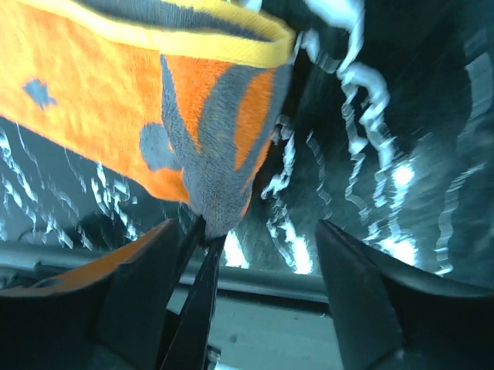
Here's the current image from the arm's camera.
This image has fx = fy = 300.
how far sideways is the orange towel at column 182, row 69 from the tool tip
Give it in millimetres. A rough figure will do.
Left: 33 mm.
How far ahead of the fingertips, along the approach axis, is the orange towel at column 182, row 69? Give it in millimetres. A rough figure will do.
68 mm.
